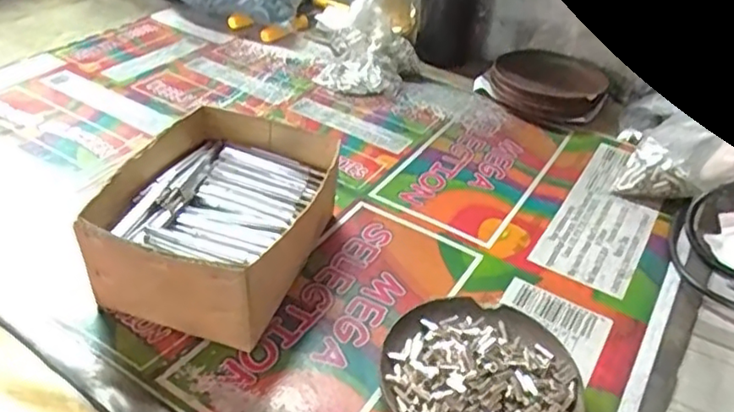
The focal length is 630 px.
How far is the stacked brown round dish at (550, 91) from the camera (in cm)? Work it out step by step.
Endpoints: (479, 75), (601, 108)
Real span ≈ 13.3 cm
Span in pixels = √((601 - 479)² + (108 - 75)²) = 126 px
Distance from the camera = focal length · real span / span in pixels = 630 · 13.3 / 126 = 66.5 cm
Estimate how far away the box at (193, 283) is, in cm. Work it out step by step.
Endpoints: (89, 200), (304, 265)
Real span ≈ 15.0 cm
Span in pixels = √((304 - 89)² + (265 - 200)²) = 225 px
Distance from the camera = focal length · real span / span in pixels = 630 · 15.0 / 225 = 42.0 cm
